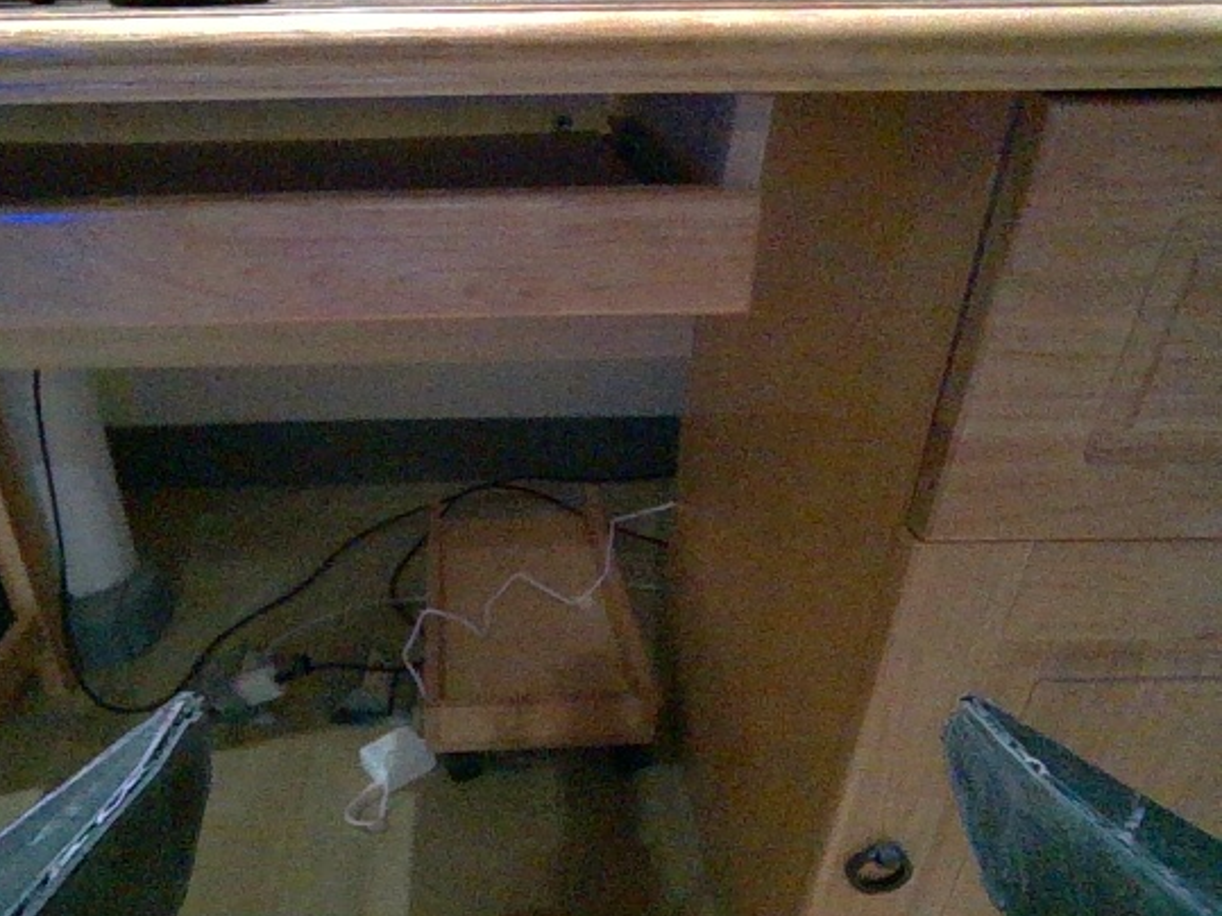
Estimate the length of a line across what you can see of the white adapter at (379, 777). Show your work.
Physical size ≈ 11.5 cm
Opposite edges: (345, 817), (417, 735)
Size in the image = √((417 − 345)² + (817 − 735)²) = 109 px
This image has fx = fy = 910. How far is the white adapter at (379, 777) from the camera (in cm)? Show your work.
Distance = focal length × physical size / size in the image = 910 × 11.5 / 109 = 96.0 cm
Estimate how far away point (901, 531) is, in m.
0.452
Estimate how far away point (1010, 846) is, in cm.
9.0
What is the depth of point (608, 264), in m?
0.377
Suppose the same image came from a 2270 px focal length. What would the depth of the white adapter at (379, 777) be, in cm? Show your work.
Distance = focal length × physical size / size in the image = 2270 × 11.5 / 109 = 239.5 cm
